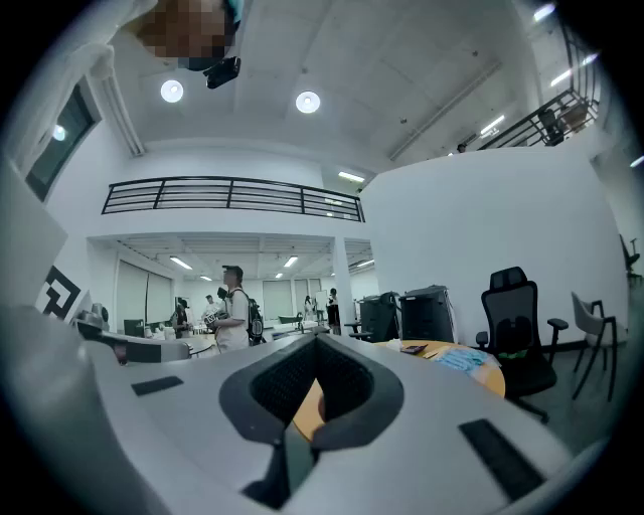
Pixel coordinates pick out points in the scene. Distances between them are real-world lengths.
Kindly provide the distance between the spot at (x=257, y=187) and the spot at (x=276, y=224). Answer: 0.99 meters
What's the z-distance of the spot at (x=318, y=132) from the camera? Answer: 3.95 meters
The spot at (x=281, y=236) vs the spot at (x=439, y=353): is the first one farther from the camera? Answer: Yes
Which one's nearer, the spot at (x=444, y=233) or the spot at (x=257, y=187)? Answer: The spot at (x=444, y=233)
which is nearer, the spot at (x=276, y=224) or the spot at (x=399, y=328) Answer: The spot at (x=399, y=328)
Estimate, in the real 3D scene, the distance from the spot at (x=318, y=132) to the spot at (x=439, y=353). Answer: 5.58 meters
How far does the spot at (x=444, y=233) sit from the spot at (x=281, y=236)? Answer: 2.66 meters
